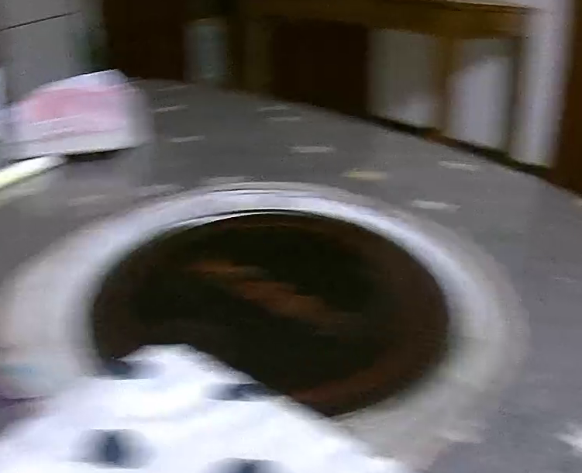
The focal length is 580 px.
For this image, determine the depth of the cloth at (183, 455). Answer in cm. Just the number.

20

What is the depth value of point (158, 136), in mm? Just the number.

648

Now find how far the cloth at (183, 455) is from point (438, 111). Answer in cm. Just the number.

153

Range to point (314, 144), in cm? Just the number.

61

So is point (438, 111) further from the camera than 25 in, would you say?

yep

